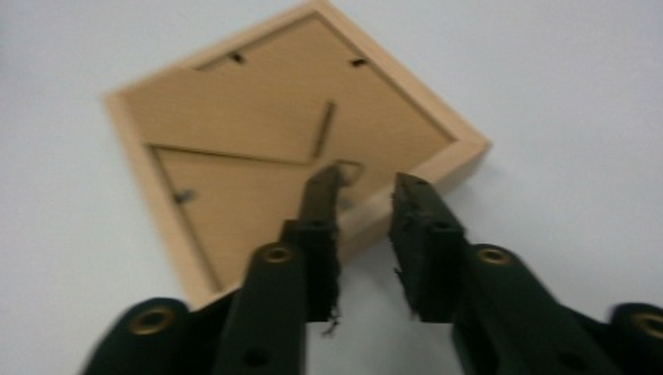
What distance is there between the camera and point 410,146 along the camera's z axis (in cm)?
14.1

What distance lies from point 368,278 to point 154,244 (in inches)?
3.76

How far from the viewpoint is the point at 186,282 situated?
105 millimetres

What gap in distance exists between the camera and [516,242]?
13.9 centimetres

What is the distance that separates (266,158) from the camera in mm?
144

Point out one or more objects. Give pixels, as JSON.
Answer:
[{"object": "small metal hanger", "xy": [351, 167]}]

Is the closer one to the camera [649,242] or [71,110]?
[649,242]

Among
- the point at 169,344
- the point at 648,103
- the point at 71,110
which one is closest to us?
the point at 169,344

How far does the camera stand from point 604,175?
0.494ft

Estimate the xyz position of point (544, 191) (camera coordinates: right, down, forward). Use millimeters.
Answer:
(95, 2, 149)

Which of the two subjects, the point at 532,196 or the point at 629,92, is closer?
the point at 532,196

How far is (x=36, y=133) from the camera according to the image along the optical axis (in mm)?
189

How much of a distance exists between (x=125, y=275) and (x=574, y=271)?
184 millimetres

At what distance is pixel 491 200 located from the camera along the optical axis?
0.489ft

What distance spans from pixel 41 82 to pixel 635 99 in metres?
0.337

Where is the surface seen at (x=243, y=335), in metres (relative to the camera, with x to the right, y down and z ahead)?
(-0.013, 0.023, 0.052)

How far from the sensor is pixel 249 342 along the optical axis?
50mm
